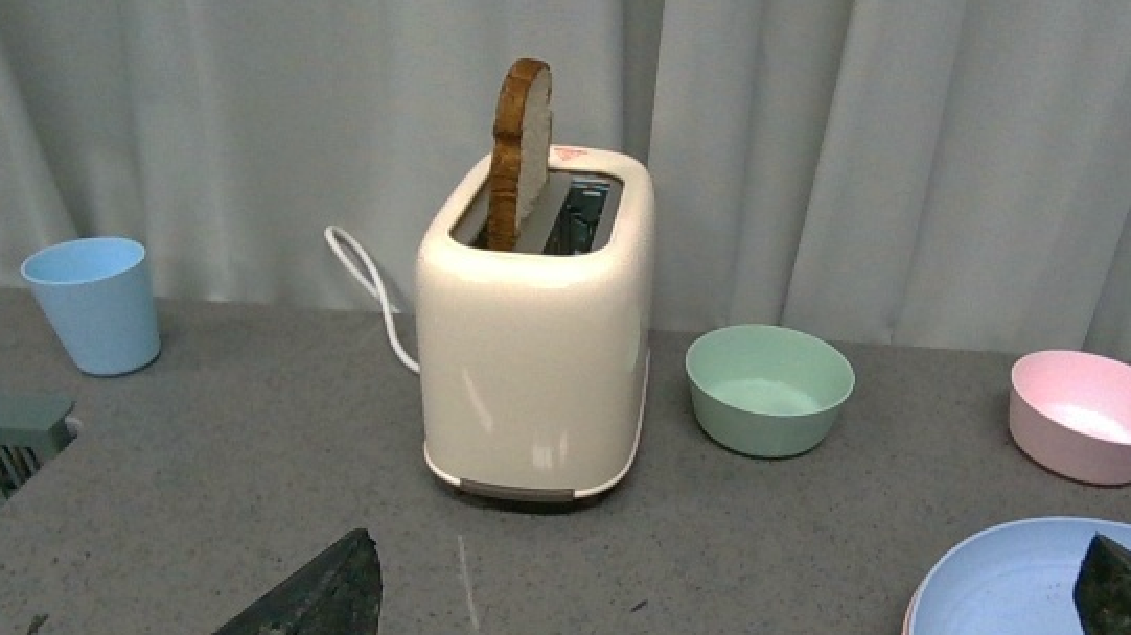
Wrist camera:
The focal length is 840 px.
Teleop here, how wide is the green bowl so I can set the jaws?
approx. 11.3 cm
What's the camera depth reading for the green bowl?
approx. 64.4 cm
